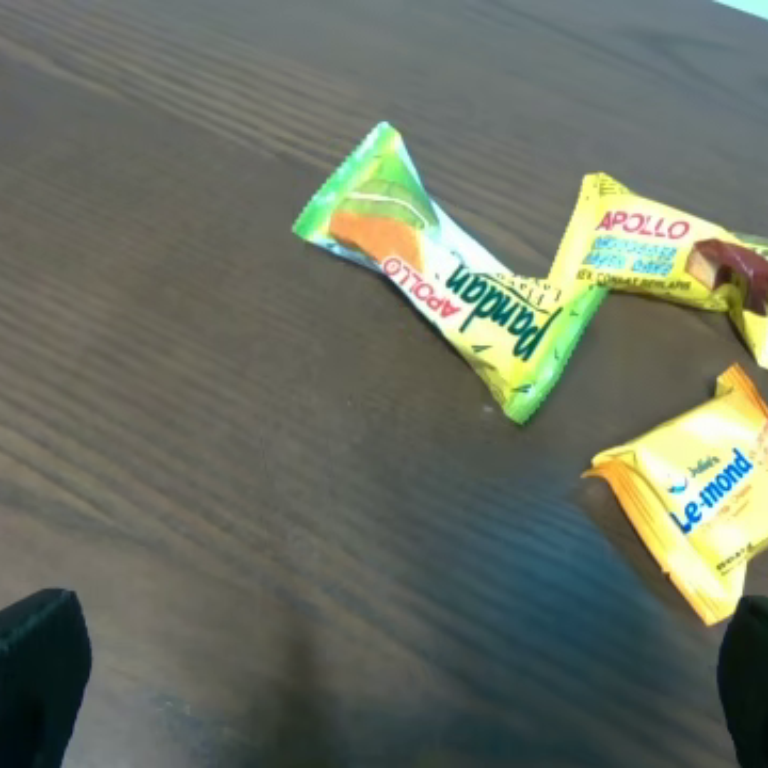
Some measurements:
Query: Someone who gets it wrong says the yellow packet at (720, 481) is on which side of the gripper in the camera view, left or right?
Result: left
Query: Is it accurate to tell a viewer of this photo that the yellow packet at (720, 481) sits on the left side of the green packet at (510, 318)?
Result: no
